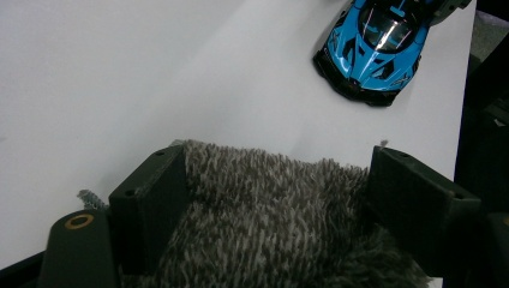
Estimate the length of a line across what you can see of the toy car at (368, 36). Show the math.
Physical size ≈ 6.7 cm
Edges: (340, 18), (417, 67)
Size in the image = √((417 − 340)² + (67 − 18)²) = 91 px
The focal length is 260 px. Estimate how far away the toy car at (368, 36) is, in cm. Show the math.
Distance = focal length × physical size ÷ size in the image = 260 × 6.7 ÷ 91 = 19.1 cm
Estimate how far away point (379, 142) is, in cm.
18.5
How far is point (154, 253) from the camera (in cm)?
7.1
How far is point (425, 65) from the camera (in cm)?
22.3
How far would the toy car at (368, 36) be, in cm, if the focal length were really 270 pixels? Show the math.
Distance = focal length × physical size ÷ size in the image = 270 × 6.7 ÷ 91 = 19.9 cm
